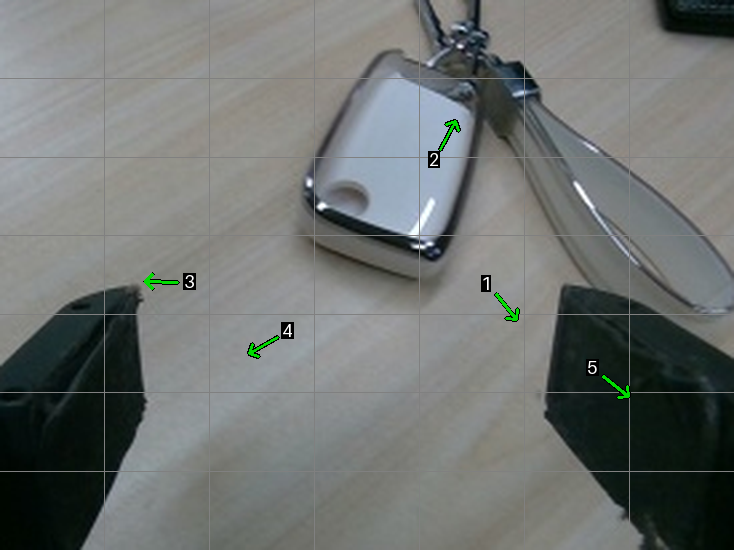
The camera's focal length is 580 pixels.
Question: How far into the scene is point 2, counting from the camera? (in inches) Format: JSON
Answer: {"estimate_in": 6.6}

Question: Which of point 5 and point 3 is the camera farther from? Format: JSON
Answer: {"estimate": "point 3"}

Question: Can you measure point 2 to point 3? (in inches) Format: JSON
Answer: {"estimate_in": 3.8}

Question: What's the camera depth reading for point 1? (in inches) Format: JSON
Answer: {"estimate_in": 5.9}

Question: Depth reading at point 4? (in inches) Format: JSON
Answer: {"estimate_in": 5.5}

